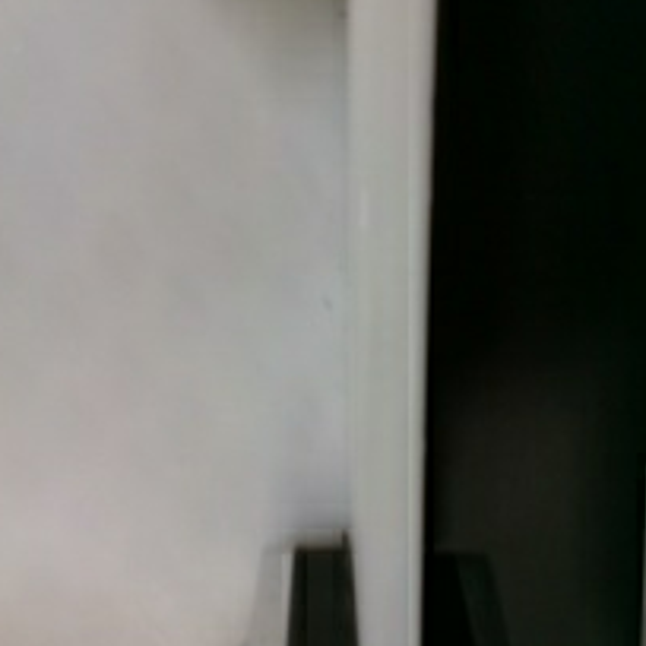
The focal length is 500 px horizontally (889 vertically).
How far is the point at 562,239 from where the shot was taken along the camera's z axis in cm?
9.7

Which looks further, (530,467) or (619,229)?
(530,467)

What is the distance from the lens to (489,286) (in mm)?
99

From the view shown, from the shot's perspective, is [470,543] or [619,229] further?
[470,543]

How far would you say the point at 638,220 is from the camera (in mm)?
83

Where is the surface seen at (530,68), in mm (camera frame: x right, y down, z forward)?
(38, -26, 91)

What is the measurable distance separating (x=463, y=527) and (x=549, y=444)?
2.0 centimetres

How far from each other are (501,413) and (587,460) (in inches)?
0.69

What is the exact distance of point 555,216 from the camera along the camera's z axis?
0.096m

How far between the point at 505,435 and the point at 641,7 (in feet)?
0.166

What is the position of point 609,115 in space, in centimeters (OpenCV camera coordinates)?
(4.7, -1.9, 8.0)

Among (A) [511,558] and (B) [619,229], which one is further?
(A) [511,558]

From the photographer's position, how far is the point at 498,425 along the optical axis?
10.4 centimetres

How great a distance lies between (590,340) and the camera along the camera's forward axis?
94 mm

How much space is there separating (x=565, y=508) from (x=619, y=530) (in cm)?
1.1

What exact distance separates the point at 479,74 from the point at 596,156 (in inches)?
0.86

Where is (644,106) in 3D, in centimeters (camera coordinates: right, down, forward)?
(5.2, -2.0, 8.0)

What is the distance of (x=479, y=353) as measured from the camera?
0.101 m

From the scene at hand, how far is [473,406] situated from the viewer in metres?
0.103

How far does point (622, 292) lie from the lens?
3.38 inches
